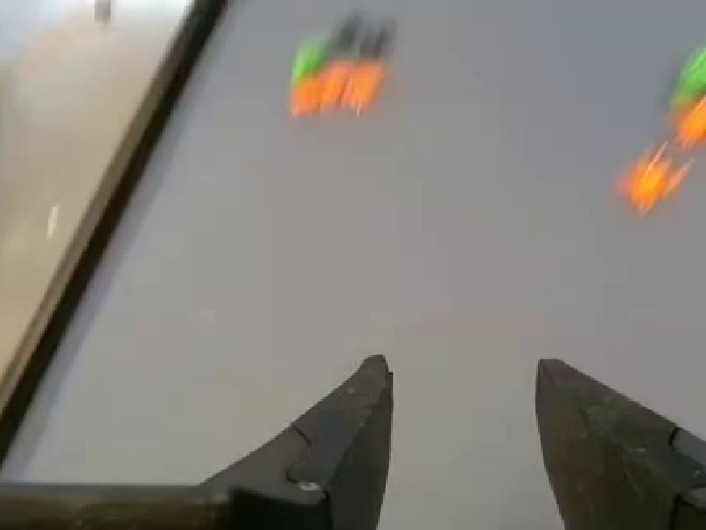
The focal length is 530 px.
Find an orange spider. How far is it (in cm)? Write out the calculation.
Position in the image: (651, 180)
Endpoints: (632, 204), (670, 160)
Size in pixels = sqrt((670 - 632)**2 + (204 - 160)**2) = 58 px
True size ~ 3.3 cm
Depth = focal length * true size / size in pixels = 530 * 3.3 / 58 = 30.2 cm
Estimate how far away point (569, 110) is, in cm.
31.6
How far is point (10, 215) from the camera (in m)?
0.463
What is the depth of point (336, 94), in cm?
38.6
